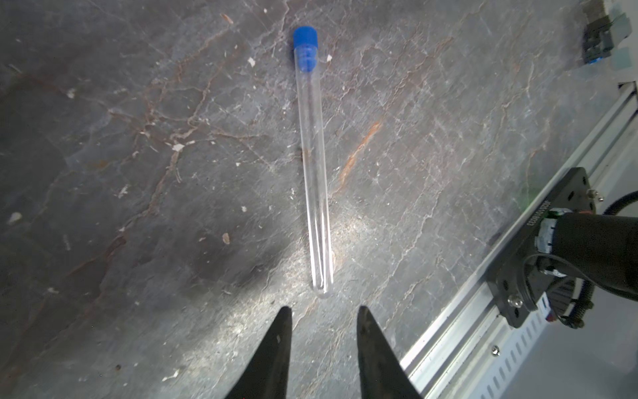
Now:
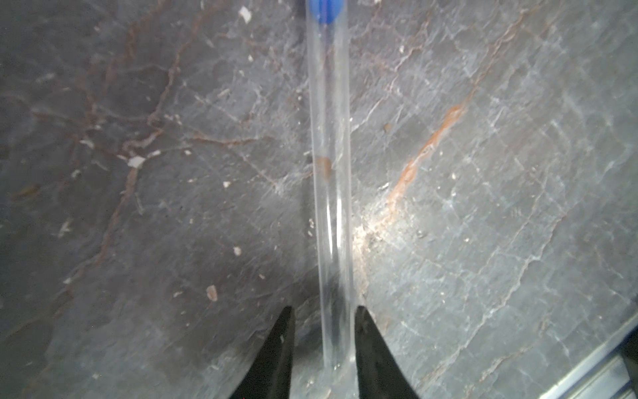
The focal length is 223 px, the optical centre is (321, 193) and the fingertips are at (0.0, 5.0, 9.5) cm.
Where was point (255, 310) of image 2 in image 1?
[255, 250]
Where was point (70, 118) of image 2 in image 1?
[135, 117]
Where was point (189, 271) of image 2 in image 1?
[211, 223]
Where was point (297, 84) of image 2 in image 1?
[283, 104]
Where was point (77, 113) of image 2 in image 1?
[140, 114]
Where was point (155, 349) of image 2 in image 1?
[183, 280]
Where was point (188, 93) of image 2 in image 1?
[215, 105]
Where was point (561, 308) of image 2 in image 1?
[447, 248]
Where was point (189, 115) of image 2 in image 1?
[214, 119]
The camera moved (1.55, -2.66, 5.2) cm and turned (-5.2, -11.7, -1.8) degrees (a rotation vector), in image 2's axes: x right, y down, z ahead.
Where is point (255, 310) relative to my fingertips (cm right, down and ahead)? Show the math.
Same point in image 1: (255, 250)
Lens distortion: small
With the camera's turn undone = (255, 250) rotated by (5.2, 11.7, 1.8) degrees = (302, 226)
Disparity in y = 226 - 310 = -84 px
Pixels from centre = 226 - 193 = 33 px
Depth = (focal length * move down - pixels from centre * move ahead) / disparity = (223 * (-2.66) - 33 * 5.2) / (-84) = (-593.18 - 171.6) / (-84) = -764.78 / (-84) = 9.1 cm
Right of the camera ≈ -2.7 cm
Down from the camera ≈ 4.4 cm
From the fingertips = (right, down, depth) - fingertips = (-2.7, 4.4, 9.1) - (0.0, 5.0, 9.5) = (-2.7, -0.6, -0.4) cm
Between the fingers? maybe
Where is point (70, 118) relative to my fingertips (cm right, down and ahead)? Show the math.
Same point in image 1: (135, 117)
Lens distortion: small
With the camera's turn undone = (135, 117) rotated by (5.2, 11.7, 1.8) degrees = (200, 101)
Disparity in x = 200 - 70 = 130 px
Pixels from centre = 200 - 321 = -121 px
Depth = (focal length * move right - pixels from centre * move ahead) / disparity = (223 * 1.55 - (-121) * 5.2) / 130 = (345.65 - (-629.2)) / 130 = 974.85 / 130 = 7.5 cm
Right of the camera = (x - centre x) * depth / focal length = (70 - 321) * 7.5 / 223 = -8.4 cm
Down from the camera = (y - centre y) * depth / focal length = (118 - 193) * 7.5 / 223 = -2.5 cm
From the fingertips = (right, down, depth) - fingertips = (-8.4, -2.5, 7.5) - (0.0, 5.0, 9.5) = (-8.4, -7.5, -2.0) cm
Between the fingers? no
